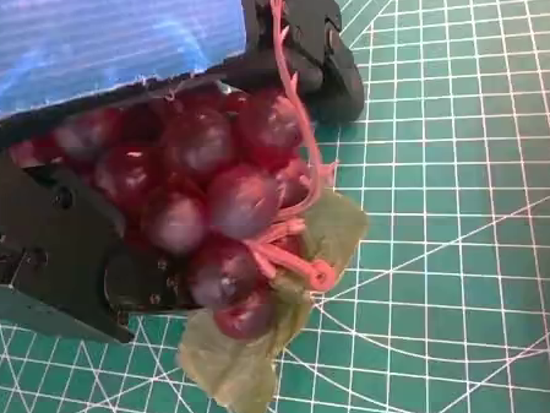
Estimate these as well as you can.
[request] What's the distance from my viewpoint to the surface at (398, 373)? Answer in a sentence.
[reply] In this image, the depth of the surface at (398, 373) is roughly 12.9 centimetres.
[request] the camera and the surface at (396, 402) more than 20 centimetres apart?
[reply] nope
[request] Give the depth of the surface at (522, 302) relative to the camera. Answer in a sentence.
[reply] From the viewpoint of this photo, the surface at (522, 302) is 13.2 centimetres away.
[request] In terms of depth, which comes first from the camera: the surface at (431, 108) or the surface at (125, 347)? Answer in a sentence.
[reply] In the comparison between the surface at (431, 108) and the surface at (125, 347), the closer to the camera is the surface at (125, 347).
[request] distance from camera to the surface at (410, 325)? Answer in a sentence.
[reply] The surface at (410, 325) is at a depth of 13.5 centimetres.
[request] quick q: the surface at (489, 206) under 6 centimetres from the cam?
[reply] nope
